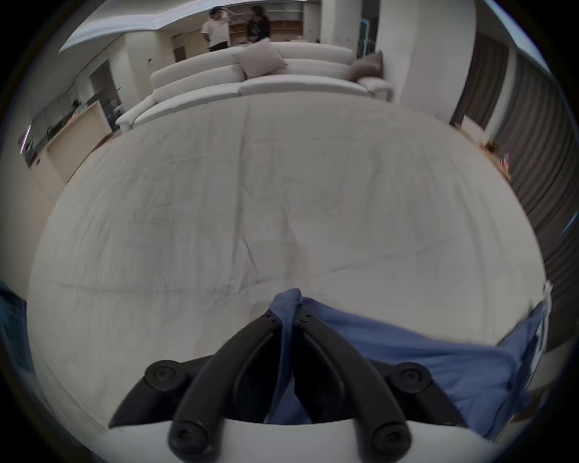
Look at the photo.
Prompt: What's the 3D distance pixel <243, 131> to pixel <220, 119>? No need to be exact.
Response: 9 centimetres

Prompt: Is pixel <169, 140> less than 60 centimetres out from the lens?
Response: yes

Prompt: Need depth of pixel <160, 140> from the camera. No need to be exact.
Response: 28 centimetres

